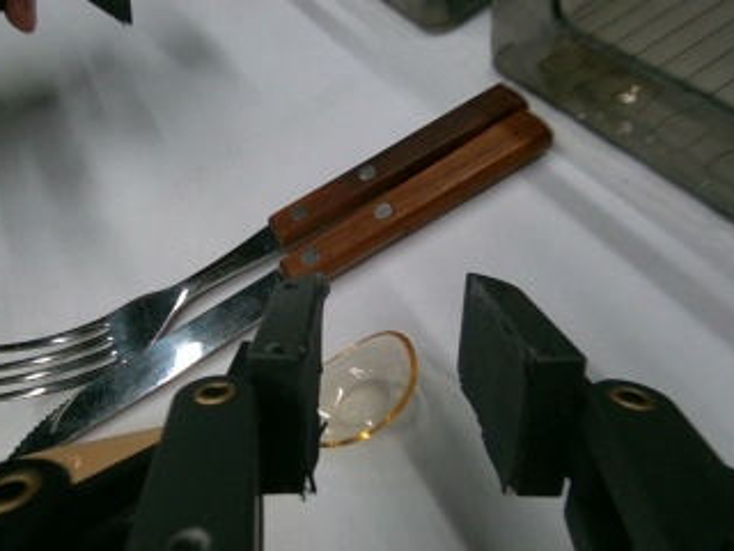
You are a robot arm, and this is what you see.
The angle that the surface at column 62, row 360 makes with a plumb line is 84°.
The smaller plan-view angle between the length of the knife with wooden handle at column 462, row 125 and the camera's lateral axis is 29°.
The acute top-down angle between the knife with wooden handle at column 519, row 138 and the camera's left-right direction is 30°.
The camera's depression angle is 55°.
